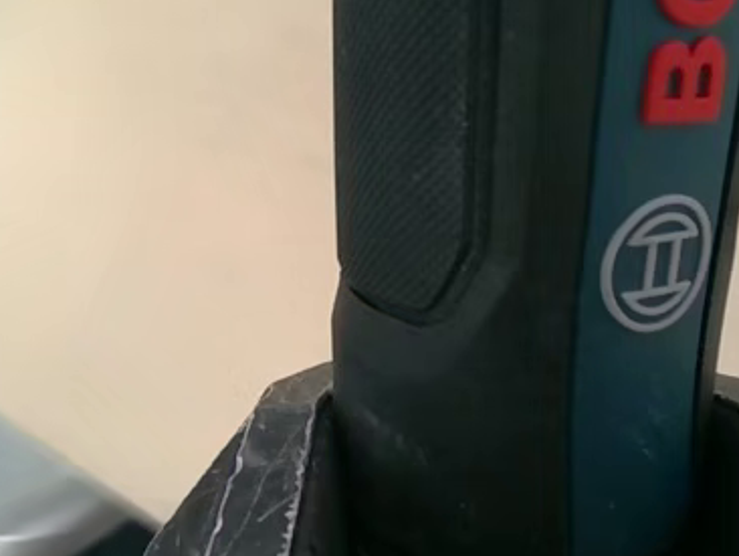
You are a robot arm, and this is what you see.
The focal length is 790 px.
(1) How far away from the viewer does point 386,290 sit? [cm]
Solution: About 6.6 cm.
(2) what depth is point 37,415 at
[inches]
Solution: Estimated at 8.0 in.
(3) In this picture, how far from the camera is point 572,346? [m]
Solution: The camera is 0.061 m from point 572,346.
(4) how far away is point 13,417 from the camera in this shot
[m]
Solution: Depth: 0.206 m.
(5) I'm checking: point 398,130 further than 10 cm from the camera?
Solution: No.
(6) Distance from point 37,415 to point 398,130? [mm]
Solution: Roughly 170 mm in a straight line.
